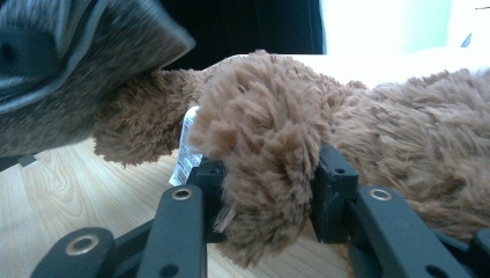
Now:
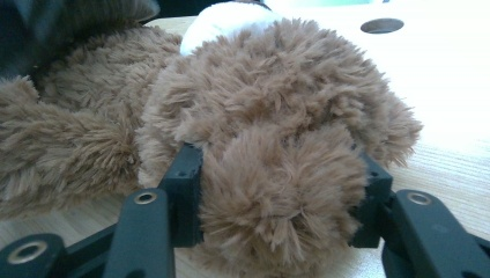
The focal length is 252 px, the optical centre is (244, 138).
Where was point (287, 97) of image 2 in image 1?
out of view
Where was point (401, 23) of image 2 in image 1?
out of view
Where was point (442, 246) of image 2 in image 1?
on the gripper
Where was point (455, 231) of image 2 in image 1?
on the gripper
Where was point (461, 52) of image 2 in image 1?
out of view
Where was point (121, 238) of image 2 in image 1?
on the gripper
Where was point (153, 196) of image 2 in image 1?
on the gripper
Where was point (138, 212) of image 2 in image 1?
on the gripper
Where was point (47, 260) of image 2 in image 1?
on the gripper
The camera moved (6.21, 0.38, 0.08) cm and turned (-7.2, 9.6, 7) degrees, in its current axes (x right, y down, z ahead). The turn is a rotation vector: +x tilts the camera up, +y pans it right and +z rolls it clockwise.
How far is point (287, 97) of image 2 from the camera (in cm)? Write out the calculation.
Same point in image 1: out of view, so can't triangulate
Depth by eye ~ 8.5 cm
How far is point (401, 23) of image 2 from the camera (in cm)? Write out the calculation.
Same point in image 1: out of view, so can't triangulate
Depth by eye ~ 31.9 cm
